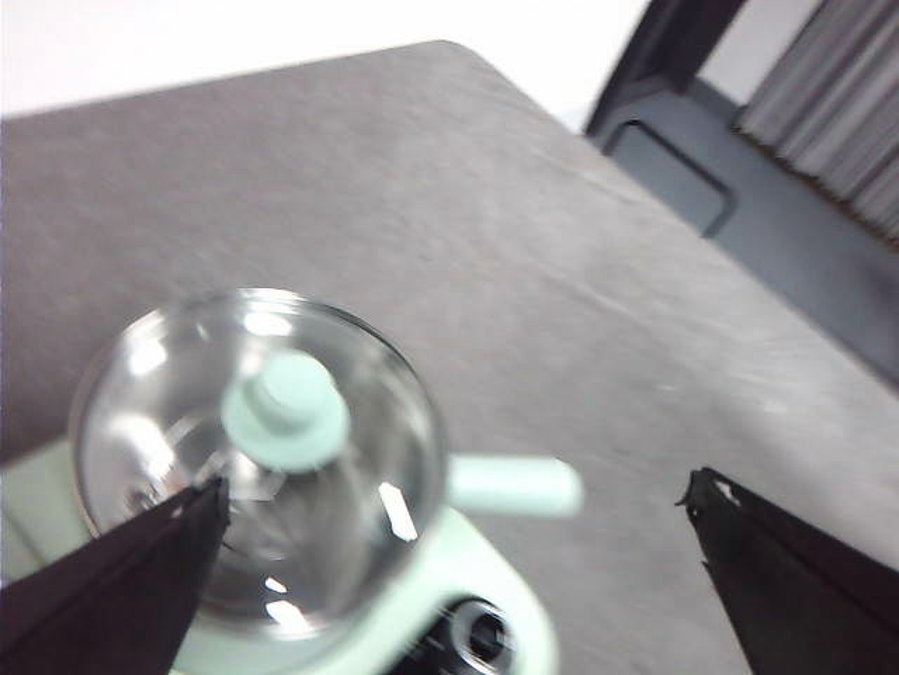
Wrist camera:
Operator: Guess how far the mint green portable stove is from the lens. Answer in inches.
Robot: As far as I can tell, the mint green portable stove is 10.6 inches from the camera.
